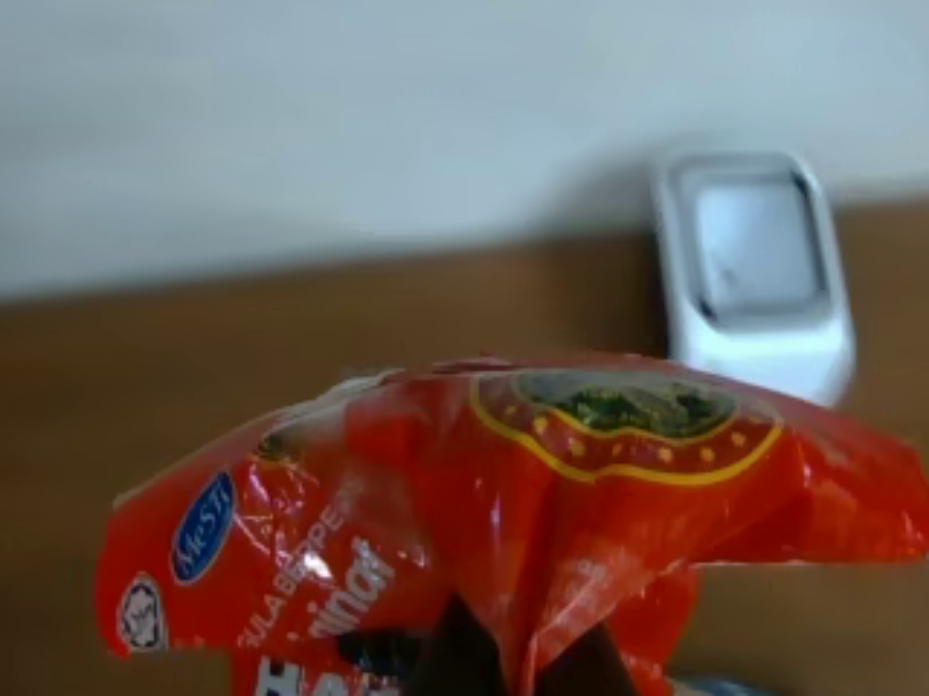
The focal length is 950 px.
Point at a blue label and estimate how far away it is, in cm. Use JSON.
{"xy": [213, 508], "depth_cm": 11.2}
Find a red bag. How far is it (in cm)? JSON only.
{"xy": [529, 485], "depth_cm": 8.7}
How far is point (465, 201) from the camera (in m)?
0.54
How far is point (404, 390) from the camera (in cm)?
10.9
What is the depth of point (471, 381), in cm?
10.6
